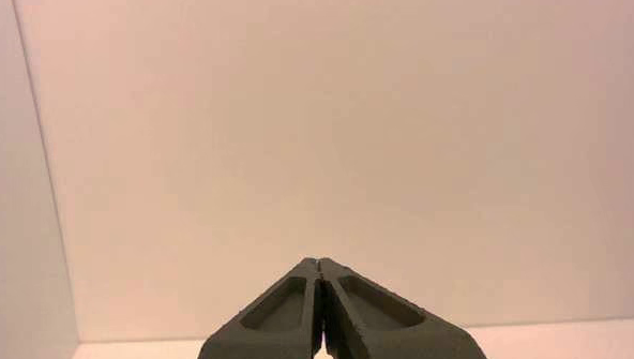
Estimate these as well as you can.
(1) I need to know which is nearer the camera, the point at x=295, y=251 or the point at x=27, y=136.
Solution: The closer one is the point at x=27, y=136.
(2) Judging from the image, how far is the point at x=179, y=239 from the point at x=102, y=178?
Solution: Roughly 12.7 cm.
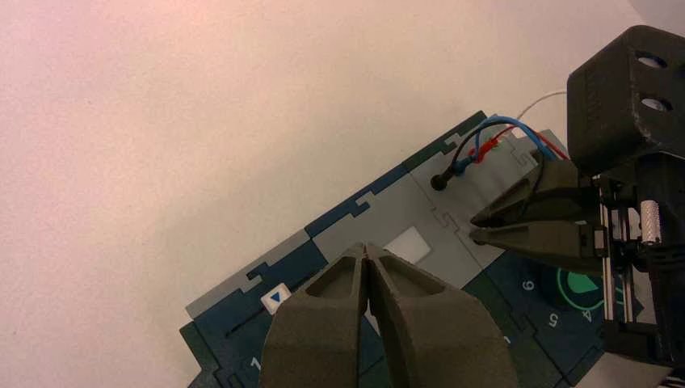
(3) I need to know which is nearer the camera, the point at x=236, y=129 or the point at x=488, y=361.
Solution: The closer one is the point at x=488, y=361.
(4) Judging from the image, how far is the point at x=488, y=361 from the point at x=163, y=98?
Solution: Roughly 39.4 cm.
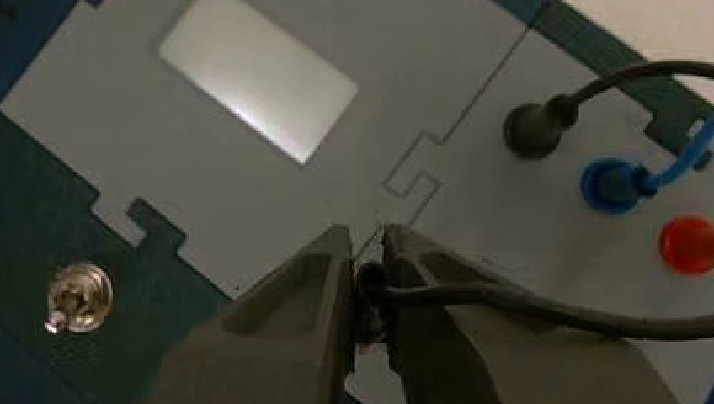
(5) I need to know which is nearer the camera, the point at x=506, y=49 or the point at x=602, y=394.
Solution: The closer one is the point at x=602, y=394.
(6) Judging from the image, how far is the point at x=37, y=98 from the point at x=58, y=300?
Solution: Roughly 5.3 cm.
